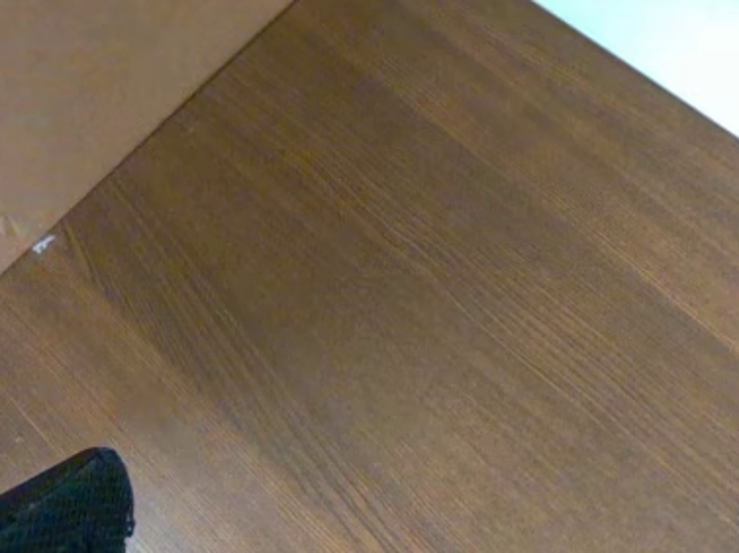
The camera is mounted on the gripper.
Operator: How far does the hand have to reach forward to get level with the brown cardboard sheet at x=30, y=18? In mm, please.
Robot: 344 millimeters
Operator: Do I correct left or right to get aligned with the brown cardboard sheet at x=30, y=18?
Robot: left
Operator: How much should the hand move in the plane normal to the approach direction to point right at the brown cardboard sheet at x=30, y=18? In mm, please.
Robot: 261 millimeters left, then 31 millimeters up
